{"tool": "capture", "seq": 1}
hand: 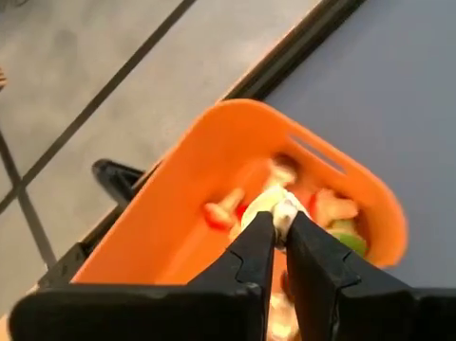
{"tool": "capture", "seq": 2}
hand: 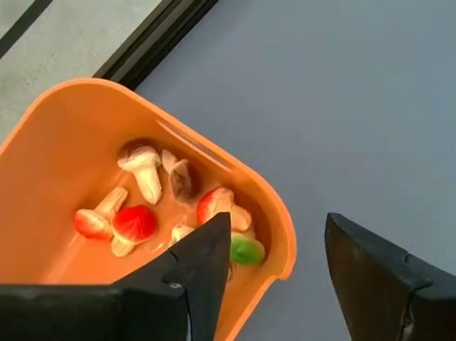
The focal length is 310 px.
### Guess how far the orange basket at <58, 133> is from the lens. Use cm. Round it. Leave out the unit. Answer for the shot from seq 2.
17

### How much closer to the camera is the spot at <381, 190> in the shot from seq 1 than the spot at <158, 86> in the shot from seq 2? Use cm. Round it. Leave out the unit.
9

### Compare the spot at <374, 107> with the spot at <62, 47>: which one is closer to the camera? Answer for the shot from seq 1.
spot at <374, 107>

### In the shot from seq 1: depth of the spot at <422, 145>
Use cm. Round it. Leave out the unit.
22

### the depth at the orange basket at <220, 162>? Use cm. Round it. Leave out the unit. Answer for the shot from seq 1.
24

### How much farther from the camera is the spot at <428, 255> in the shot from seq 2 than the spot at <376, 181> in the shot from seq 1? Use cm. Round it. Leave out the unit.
3

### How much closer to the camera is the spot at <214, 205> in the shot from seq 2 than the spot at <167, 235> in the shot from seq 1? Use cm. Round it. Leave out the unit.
6

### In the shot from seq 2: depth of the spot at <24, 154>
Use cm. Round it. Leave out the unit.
16

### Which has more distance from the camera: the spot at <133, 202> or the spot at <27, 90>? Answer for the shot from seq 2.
spot at <27, 90>

